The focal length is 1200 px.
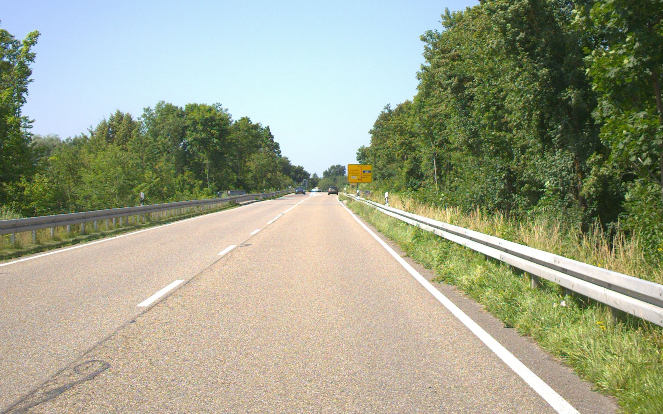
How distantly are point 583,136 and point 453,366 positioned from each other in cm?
2121

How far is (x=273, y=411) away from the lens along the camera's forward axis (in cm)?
811

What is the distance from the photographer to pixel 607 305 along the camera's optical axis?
11295 millimetres

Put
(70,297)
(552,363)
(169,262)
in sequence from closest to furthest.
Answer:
(552,363)
(70,297)
(169,262)

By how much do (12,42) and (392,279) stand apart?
40.6 meters

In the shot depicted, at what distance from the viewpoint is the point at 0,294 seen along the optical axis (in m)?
16.7

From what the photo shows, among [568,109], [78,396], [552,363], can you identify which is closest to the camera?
[78,396]

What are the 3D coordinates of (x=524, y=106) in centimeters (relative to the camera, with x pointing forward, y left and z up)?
(3408, -549, 285)

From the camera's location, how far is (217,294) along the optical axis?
16700mm

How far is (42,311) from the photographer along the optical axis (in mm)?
14457

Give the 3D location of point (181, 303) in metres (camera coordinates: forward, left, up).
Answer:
(15.37, 1.93, -1.23)

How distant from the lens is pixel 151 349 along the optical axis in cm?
1116

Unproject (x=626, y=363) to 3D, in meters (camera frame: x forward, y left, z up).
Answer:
(9.03, -2.22, -1.17)

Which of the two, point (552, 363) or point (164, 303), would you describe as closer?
point (552, 363)

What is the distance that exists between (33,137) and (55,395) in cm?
4874

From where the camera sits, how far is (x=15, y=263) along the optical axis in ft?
74.6

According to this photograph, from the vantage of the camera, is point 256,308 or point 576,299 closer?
point 576,299

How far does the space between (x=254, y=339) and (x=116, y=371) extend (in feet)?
7.76

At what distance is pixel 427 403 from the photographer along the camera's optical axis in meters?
8.47

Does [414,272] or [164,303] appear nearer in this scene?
[164,303]

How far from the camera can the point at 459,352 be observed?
36.3 ft

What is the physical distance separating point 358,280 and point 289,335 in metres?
6.97

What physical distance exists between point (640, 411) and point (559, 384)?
4.94ft
